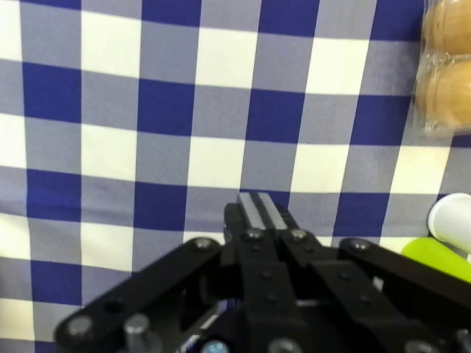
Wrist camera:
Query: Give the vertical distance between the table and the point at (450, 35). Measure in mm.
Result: Its height is 45 mm.
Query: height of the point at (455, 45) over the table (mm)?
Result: It's 46 mm up.
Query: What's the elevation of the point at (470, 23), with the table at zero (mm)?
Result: It's 54 mm up.
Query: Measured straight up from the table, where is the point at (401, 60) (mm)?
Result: It's 0 mm up.
